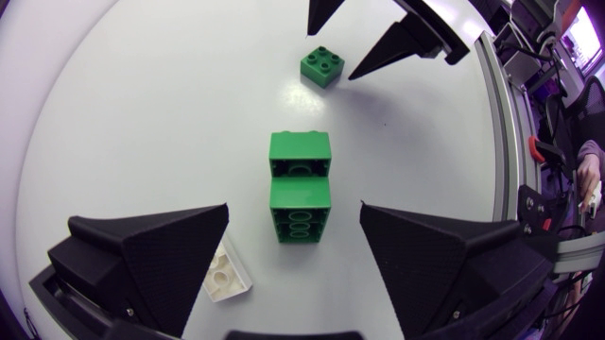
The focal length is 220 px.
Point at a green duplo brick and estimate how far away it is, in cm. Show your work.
Position in the image: (299, 202)
Endpoints: (270, 209), (329, 209)
Size in pixels = 329 - 270 = 59 px
Real size ≈ 3.1 cm
Distance from the camera = focal length * real size / size in pixels = 220 * 3.1 / 59 = 11.6 cm
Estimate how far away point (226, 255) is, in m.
0.138
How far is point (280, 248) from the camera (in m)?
0.158
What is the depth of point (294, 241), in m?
0.155
